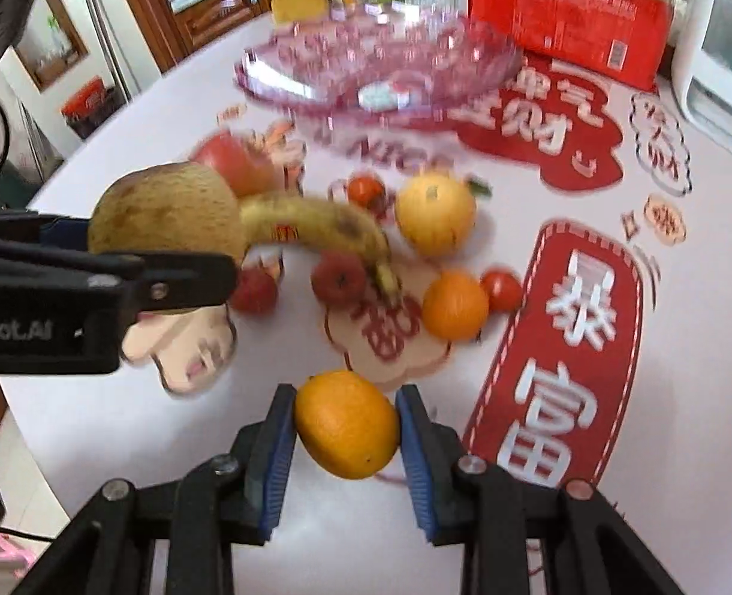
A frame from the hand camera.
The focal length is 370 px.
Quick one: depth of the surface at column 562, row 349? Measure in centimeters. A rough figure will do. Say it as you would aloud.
twenty centimetres
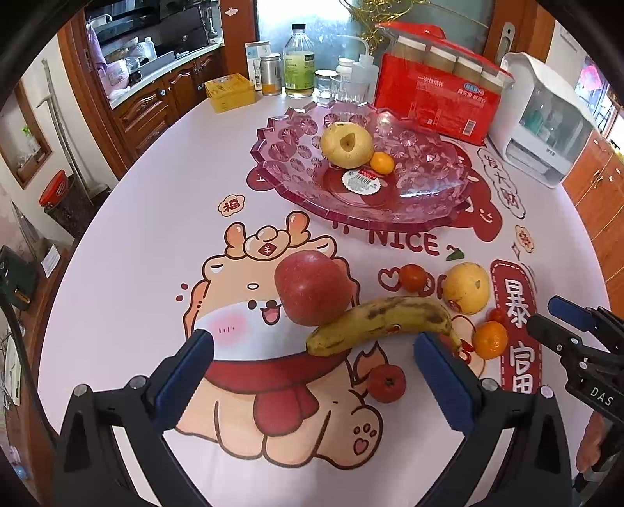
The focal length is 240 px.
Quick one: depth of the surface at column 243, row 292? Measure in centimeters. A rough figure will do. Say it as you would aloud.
twenty-four centimetres
